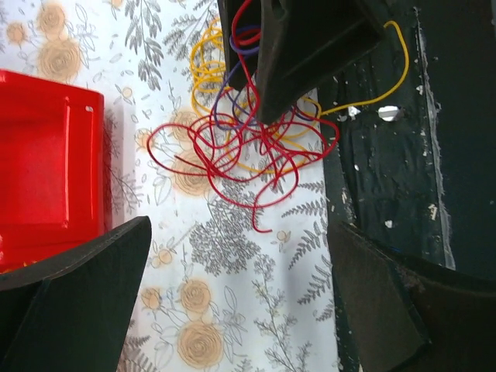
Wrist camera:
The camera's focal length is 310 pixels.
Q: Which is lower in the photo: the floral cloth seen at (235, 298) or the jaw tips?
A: the floral cloth seen at (235, 298)
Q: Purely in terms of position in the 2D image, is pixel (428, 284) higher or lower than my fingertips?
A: lower
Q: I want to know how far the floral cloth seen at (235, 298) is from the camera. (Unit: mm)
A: 254mm
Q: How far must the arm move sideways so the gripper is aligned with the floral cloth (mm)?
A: 4mm to the left
